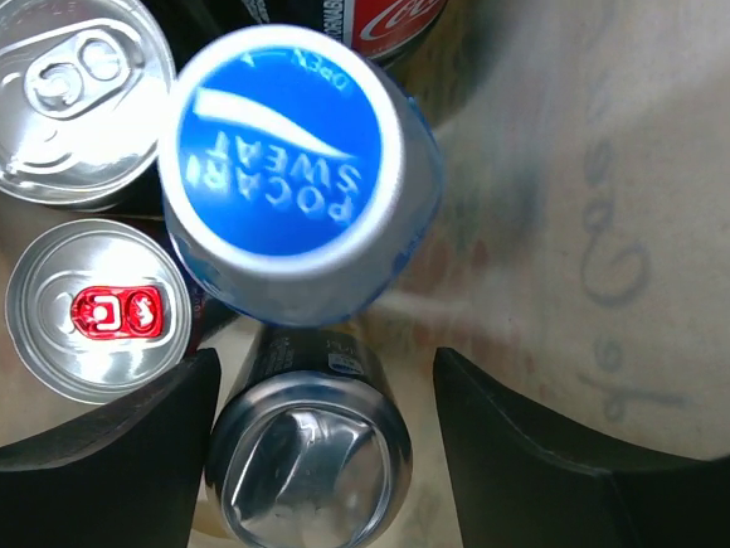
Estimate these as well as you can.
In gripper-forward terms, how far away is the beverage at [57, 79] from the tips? 3.1 centimeters
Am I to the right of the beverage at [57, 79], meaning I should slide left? Yes
